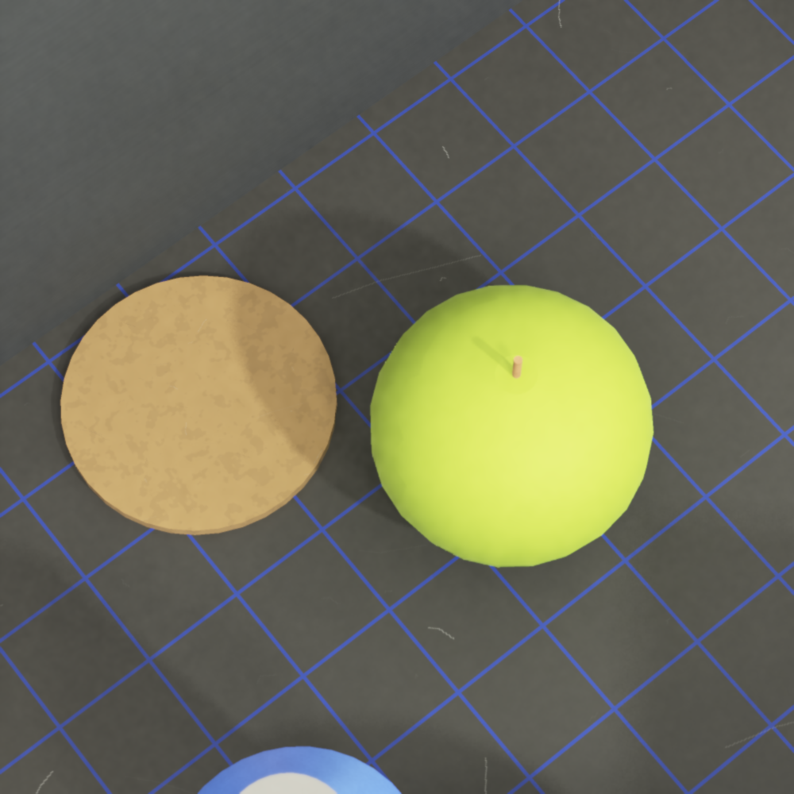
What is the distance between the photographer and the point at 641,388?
2.068 feet

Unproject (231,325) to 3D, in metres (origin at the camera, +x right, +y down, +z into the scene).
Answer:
(-0.053, -0.023, 0.696)

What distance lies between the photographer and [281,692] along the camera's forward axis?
0.654 metres

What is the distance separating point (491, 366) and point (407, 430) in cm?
3.0

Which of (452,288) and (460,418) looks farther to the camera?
(452,288)

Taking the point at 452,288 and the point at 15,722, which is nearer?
the point at 15,722

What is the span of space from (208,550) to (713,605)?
155 mm

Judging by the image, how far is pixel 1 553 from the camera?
67.2cm

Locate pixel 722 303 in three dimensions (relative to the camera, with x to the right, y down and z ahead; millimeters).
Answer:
(104, -30, 703)

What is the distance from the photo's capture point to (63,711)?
0.652 m

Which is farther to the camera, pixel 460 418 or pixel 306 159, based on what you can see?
pixel 306 159

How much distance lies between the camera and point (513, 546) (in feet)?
2.042

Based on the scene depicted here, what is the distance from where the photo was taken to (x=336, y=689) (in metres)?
0.655

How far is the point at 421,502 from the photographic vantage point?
62.2cm

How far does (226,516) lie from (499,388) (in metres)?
0.109

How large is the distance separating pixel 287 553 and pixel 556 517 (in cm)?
9.7

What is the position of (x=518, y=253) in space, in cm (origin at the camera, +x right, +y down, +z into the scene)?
(3.9, -4.6, 71.0)

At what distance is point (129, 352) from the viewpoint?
0.693 metres

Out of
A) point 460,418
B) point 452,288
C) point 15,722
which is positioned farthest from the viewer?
point 452,288

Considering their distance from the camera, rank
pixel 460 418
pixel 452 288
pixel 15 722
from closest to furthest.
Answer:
1. pixel 460 418
2. pixel 15 722
3. pixel 452 288

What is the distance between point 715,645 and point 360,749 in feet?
0.364

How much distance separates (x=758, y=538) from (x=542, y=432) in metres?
0.102

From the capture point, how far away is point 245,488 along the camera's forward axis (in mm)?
675
